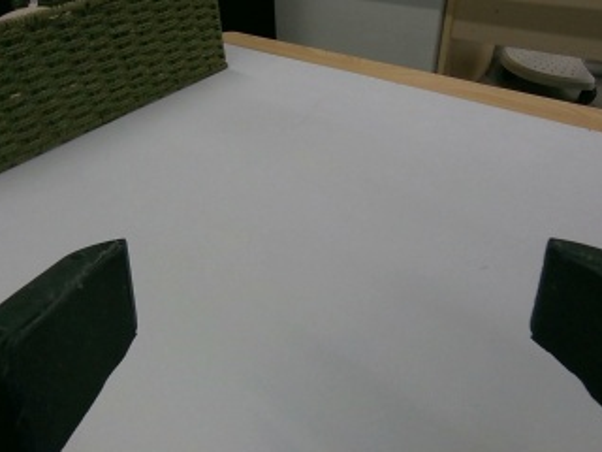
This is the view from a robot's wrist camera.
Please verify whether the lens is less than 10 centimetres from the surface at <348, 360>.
No.

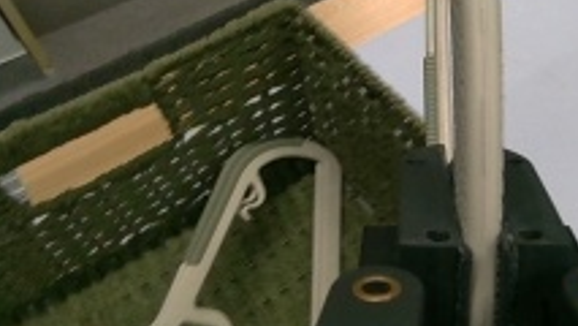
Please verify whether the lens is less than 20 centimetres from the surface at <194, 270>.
No.

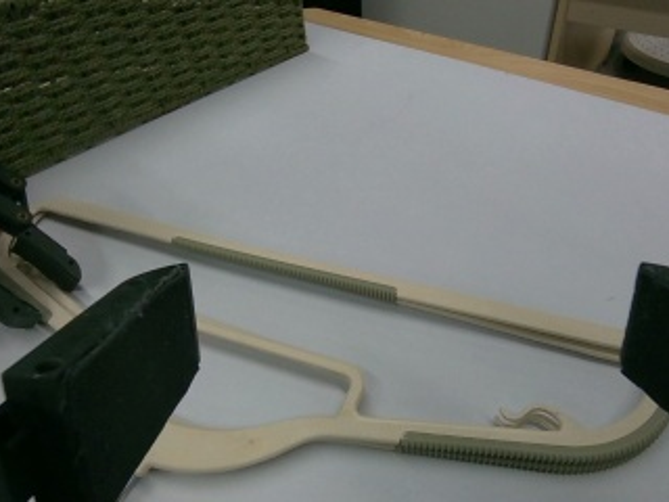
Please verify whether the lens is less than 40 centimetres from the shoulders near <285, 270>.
Yes.

